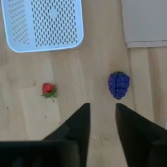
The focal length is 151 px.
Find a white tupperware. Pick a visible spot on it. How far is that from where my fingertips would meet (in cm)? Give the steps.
Where the fingertips would meet: at (104, 111), depth ≈ 11.0 cm
White tupperware: at (42, 24), depth ≈ 35.9 cm
Ahead = object depth - fingertip depth = 35.9 - 11.0 = 24.9 cm
Right of the fingertips ≈ -12.5 cm
Down from the fingertips ≈ -16.5 cm
Distance = √(ahead² + right² + down²) = √(24.9² + (-12.5)² + (-16.5)²) = 32.4 cm
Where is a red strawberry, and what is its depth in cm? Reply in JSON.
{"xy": [48, 89], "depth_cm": 35.4}
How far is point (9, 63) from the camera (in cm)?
37.6
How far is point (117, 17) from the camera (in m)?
0.357
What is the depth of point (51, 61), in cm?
37.1
